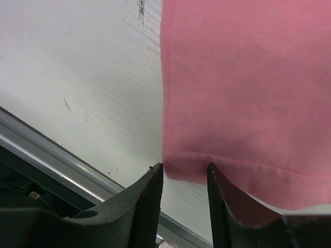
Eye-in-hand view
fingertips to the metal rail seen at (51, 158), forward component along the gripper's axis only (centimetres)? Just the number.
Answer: 2.9
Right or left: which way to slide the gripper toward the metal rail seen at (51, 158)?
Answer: left
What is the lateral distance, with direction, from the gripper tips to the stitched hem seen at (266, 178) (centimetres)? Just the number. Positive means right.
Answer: +4.8
